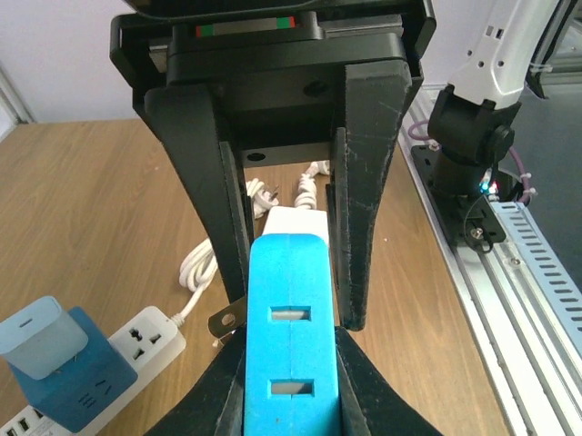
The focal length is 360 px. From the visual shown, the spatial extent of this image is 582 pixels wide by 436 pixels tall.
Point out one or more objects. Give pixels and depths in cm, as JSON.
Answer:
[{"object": "white plug", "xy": [296, 223], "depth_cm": 42.9}]

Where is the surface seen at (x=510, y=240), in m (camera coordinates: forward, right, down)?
(0.436, 0.272, 0.023)

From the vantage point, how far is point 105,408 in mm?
288

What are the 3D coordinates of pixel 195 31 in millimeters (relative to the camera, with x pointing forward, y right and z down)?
(100, -26, -54)

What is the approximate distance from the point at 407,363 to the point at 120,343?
272 mm

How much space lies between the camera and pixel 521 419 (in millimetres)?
305

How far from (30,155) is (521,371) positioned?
0.758m

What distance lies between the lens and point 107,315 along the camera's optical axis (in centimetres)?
38.7

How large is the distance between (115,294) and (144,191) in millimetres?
179

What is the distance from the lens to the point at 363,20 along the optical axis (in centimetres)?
10.7

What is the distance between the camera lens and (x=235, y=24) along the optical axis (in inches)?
3.93

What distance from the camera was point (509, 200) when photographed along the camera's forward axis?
1.598ft

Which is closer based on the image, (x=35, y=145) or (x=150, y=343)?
(x=150, y=343)

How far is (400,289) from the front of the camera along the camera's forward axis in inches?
15.60

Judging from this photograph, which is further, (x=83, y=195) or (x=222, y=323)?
(x=83, y=195)

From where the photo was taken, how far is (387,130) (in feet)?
0.323

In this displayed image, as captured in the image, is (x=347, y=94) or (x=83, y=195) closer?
(x=347, y=94)
